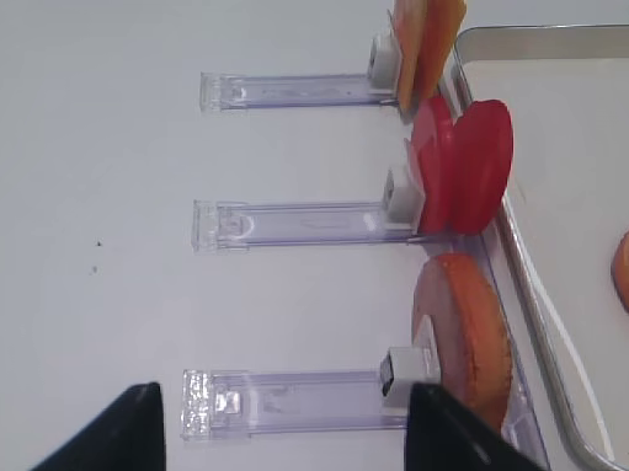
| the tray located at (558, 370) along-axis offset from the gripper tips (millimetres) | 185 |
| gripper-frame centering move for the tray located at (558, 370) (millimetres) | right: 152; down: 104 |
